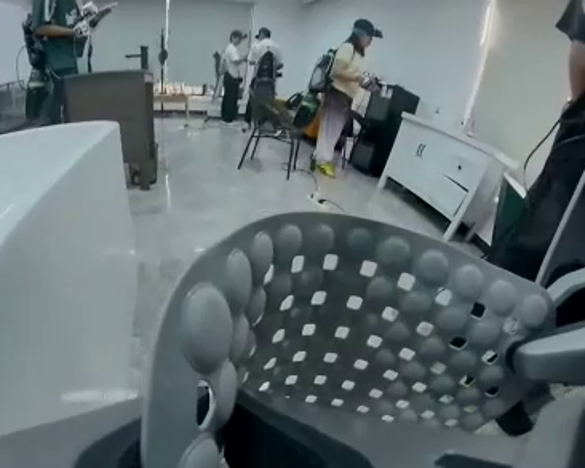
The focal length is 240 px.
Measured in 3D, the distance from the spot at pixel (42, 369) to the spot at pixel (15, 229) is 0.160 m.
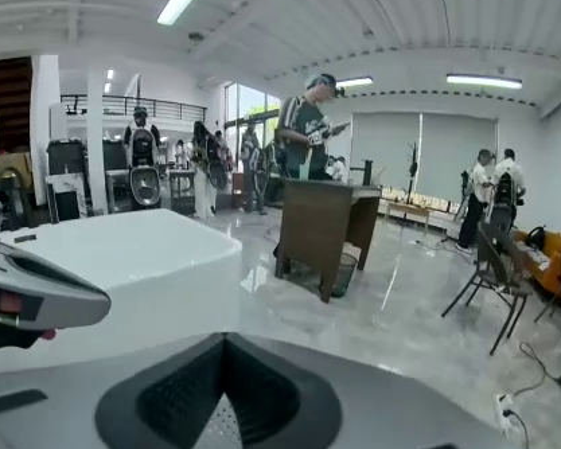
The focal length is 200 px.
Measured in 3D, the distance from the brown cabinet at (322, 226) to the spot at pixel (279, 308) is 0.570 m.
